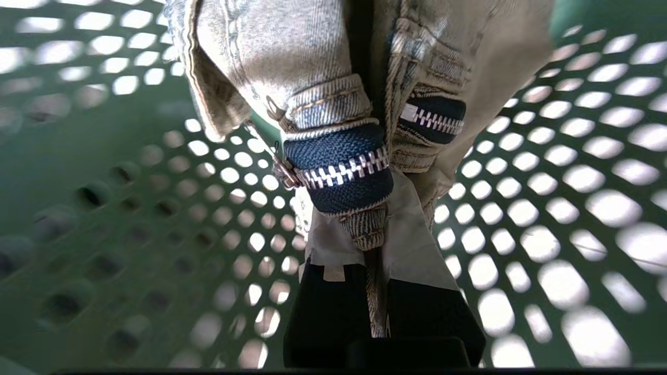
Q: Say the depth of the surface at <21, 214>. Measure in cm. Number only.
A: 20.4
